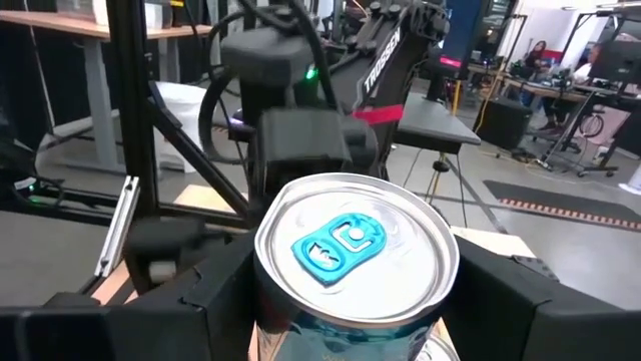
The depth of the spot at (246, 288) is 3 inches.
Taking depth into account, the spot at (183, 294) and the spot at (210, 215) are 22 inches apart.
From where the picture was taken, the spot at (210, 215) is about 23 inches away.
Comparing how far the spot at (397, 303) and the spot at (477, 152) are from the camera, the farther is the spot at (477, 152).
